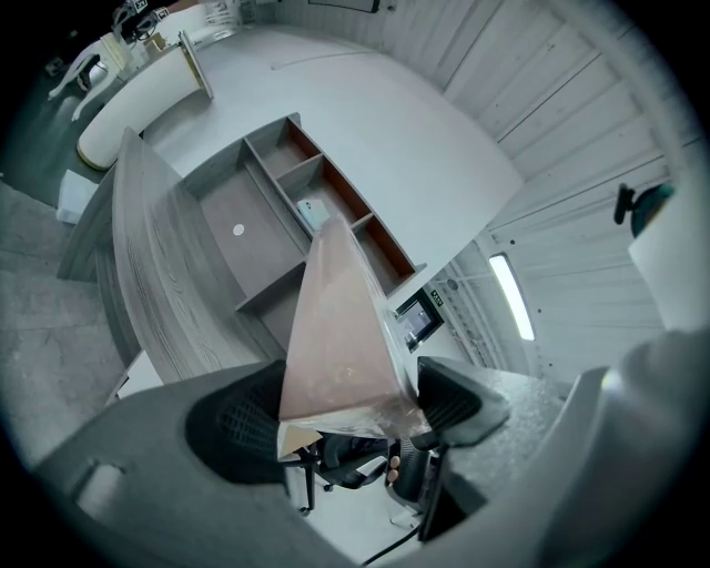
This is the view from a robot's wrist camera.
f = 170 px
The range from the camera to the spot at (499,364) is 261.5 centimeters.
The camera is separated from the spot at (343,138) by 69.5 centimeters.
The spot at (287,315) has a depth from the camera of 60.1 centimeters.
